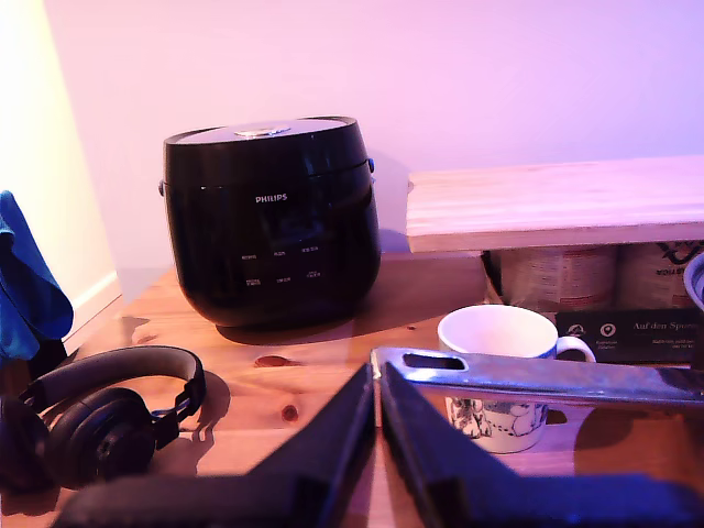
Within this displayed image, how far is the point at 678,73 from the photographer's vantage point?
2.121ft

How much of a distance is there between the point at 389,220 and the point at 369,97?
6.71 inches

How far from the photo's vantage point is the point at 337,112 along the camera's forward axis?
67.0 centimetres

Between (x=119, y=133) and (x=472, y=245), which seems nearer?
(x=472, y=245)

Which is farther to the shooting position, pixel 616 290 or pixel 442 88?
pixel 442 88

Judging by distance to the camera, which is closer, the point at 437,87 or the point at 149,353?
the point at 149,353

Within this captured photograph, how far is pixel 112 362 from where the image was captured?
0.476m

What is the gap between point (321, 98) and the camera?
2.179 ft

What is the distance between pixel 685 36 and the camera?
632mm

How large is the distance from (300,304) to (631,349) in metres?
0.302

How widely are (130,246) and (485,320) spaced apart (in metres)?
0.574

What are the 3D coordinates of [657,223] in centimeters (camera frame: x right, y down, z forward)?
(21.3, -3.7, 36.4)

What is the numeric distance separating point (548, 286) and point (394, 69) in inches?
14.37

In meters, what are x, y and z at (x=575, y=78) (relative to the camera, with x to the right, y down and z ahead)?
(0.274, -0.255, 0.650)

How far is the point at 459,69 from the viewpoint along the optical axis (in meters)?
0.648

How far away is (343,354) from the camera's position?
481mm

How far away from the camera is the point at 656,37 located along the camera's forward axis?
63.3cm

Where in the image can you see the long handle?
(539,380)
